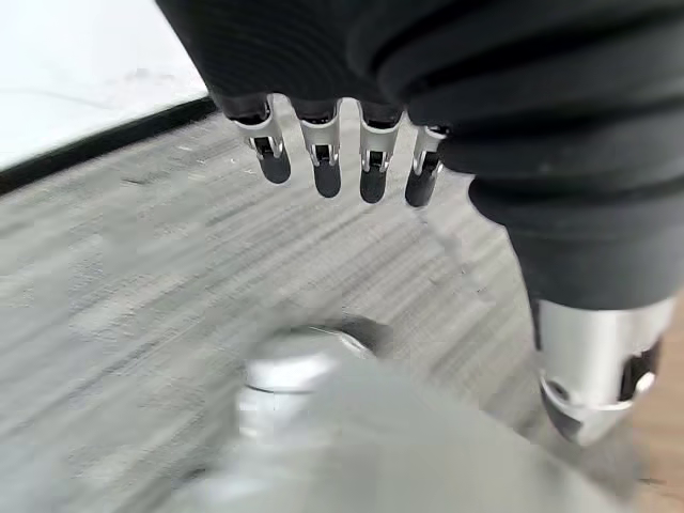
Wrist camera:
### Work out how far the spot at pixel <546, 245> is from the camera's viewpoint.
~6.0 cm

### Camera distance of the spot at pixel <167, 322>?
~49.7 cm

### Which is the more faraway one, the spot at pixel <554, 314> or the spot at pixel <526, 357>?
the spot at pixel <526, 357>

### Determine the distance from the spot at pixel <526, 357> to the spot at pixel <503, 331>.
~6.4 cm

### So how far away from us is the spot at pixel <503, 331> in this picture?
~64.6 cm

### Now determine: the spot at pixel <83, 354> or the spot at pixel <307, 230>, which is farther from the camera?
the spot at pixel <307, 230>

